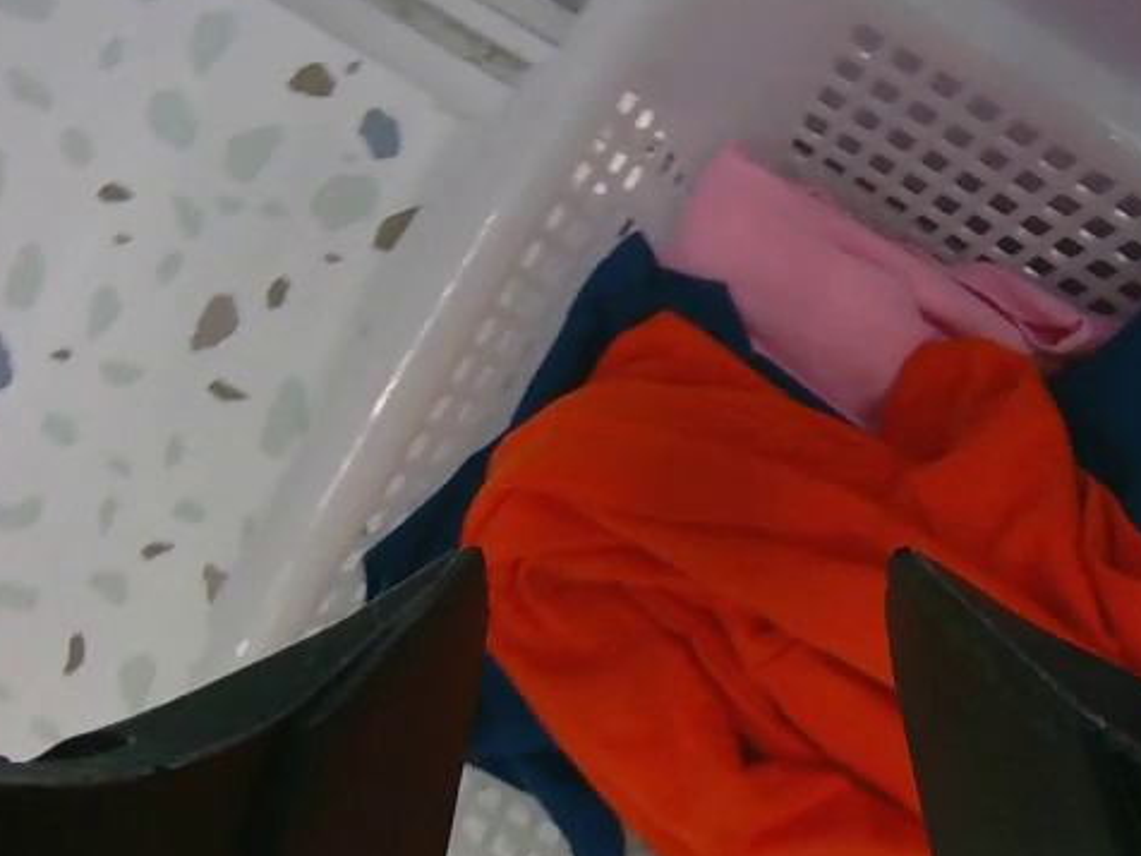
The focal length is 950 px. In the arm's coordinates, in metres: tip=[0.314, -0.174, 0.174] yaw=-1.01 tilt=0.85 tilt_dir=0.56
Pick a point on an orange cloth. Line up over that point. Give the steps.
Orange cloth: pixel (686, 531)
Going straight down, the gripper lands at: (686, 533)
Gap right in the image ≈ 0.000 m
Gap up in the image ≈ 0.000 m
Image right, in the arm's axes = (cos(yaw), sin(yaw)) = (cos(-1.01), sin(-1.01)) = (0.532, -0.847)
Image up, in the arm's axes = (-sin(yaw), cos(yaw)) = (0.847, 0.532)
Move = gap right × image right + gap up × image up = 0.000 × (0.532, -0.847) + 0.000 × (0.847, 0.532) = (0.000, 0.000) m
New position = tip + move = (0.314, -0.174) + (0.000, 0.000) = (0.314, -0.174) m
Length of the move = √(0.000² + 0.000²) = 0.000 m
Lined up already (within 0.02 m)? 0.000 < 0.02, so yes
